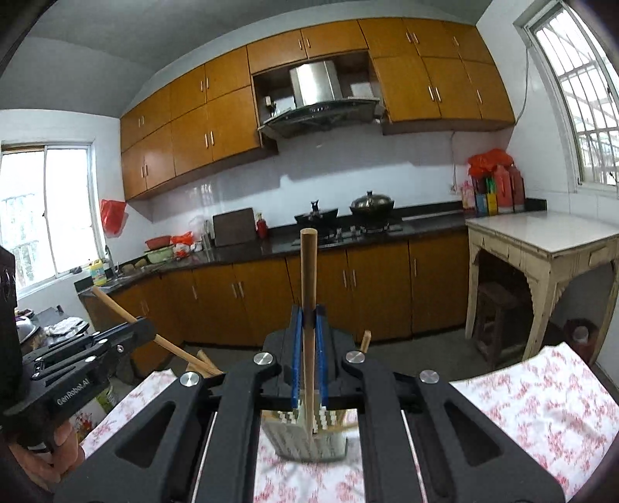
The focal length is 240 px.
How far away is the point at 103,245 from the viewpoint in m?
1.56

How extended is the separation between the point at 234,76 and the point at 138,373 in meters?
2.43

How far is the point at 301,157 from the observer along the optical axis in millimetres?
1904

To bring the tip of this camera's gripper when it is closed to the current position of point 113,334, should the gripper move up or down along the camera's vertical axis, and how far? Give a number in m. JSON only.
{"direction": "down", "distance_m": 0.022}

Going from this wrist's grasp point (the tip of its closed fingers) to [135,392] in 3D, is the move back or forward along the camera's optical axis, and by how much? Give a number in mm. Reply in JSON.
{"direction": "forward", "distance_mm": 351}

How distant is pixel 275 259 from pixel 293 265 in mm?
124

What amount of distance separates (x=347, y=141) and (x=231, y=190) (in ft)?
3.69

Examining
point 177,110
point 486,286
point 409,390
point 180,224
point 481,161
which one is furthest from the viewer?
point 180,224

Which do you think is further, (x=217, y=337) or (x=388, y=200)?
(x=217, y=337)

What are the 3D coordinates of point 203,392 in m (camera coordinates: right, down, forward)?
(-0.034, 0.046, 0.062)

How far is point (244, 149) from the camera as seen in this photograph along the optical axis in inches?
62.65

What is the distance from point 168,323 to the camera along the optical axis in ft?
5.73

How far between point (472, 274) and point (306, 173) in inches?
58.06

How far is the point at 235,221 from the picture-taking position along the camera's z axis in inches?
81.84

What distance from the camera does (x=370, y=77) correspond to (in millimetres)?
1539

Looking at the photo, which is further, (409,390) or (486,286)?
(486,286)

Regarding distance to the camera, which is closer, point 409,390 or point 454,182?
point 409,390

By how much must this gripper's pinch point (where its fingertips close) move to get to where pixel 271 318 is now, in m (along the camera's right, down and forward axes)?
(-0.272, 0.435, 1.506)

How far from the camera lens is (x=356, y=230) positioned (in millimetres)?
1586

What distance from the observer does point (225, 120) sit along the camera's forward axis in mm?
1559

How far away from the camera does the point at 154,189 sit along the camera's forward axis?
189.1cm

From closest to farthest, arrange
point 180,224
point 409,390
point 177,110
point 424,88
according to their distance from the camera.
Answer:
point 409,390 < point 424,88 < point 177,110 < point 180,224

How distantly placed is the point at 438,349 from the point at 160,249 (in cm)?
253.2

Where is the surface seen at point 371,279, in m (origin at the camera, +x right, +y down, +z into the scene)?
(0.384, 0.176, 1.445)

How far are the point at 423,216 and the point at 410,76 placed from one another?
1118 millimetres

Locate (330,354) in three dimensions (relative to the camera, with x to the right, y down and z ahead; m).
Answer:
(0.008, 0.039, 0.085)

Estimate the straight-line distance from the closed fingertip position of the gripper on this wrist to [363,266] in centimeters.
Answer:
134.6
